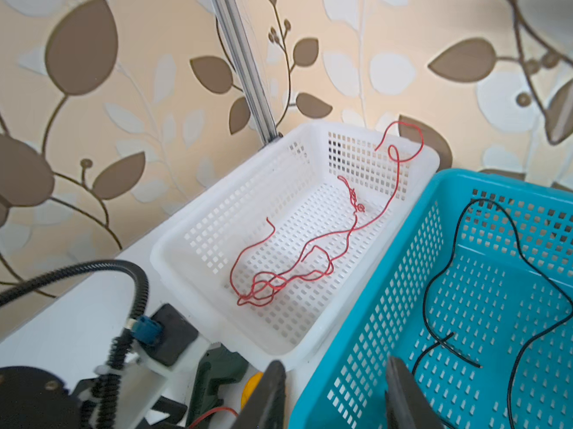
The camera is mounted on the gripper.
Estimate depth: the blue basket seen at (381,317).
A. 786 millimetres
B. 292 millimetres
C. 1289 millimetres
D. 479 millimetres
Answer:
B
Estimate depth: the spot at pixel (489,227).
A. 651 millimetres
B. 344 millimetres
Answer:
B
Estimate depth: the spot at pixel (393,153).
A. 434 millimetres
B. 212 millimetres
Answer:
A
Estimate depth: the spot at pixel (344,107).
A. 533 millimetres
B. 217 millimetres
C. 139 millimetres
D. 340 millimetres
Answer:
A
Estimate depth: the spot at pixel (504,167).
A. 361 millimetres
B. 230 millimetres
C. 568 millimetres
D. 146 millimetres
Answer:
A
